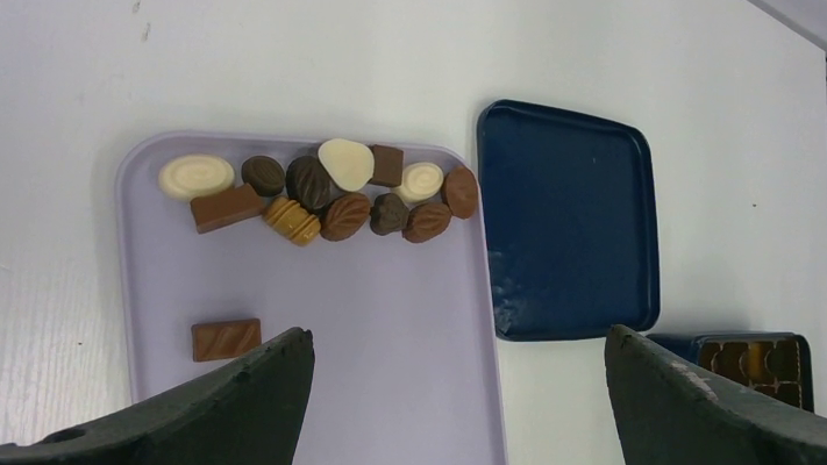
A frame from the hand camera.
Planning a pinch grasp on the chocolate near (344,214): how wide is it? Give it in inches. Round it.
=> About 1 inch.
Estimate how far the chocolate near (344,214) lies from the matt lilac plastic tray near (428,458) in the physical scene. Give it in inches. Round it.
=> About 7 inches.
